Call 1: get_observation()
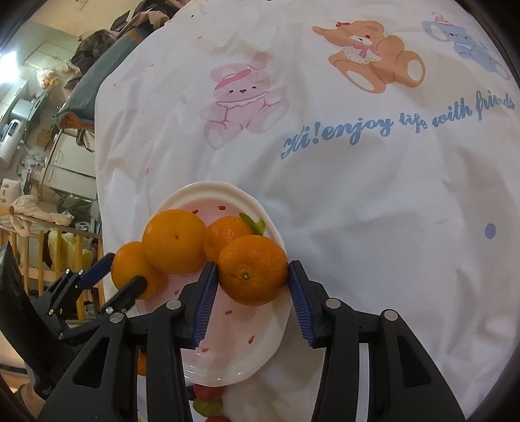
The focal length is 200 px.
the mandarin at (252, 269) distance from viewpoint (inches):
4.1
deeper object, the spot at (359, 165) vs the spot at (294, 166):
spot at (294, 166)
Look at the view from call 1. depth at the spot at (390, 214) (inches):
4.2
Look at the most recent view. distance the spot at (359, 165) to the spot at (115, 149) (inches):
15.8
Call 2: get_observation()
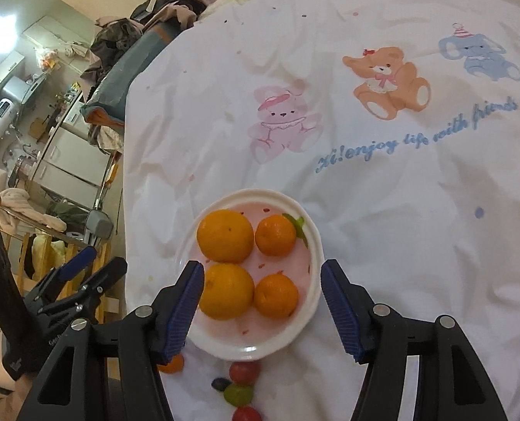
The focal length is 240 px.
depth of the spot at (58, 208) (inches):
65.7
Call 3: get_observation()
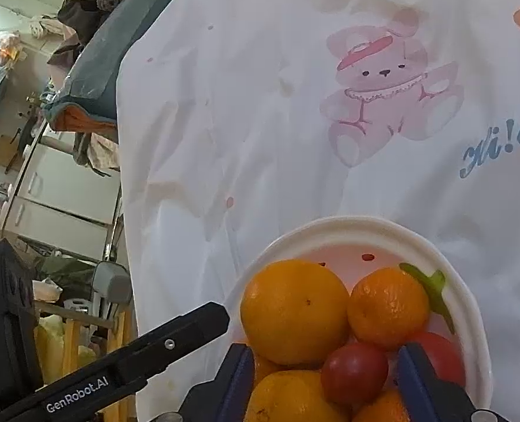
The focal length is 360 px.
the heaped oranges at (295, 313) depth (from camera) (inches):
7.3
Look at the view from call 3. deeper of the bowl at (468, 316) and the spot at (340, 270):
spot at (340, 270)
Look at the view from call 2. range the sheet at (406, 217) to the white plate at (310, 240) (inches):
3.8
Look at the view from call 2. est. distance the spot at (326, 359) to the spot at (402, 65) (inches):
14.0
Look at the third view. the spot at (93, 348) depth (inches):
71.5
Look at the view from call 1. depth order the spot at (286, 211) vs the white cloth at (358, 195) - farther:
spot at (286, 211)
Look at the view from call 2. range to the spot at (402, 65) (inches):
9.0
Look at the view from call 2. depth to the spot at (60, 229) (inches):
40.8
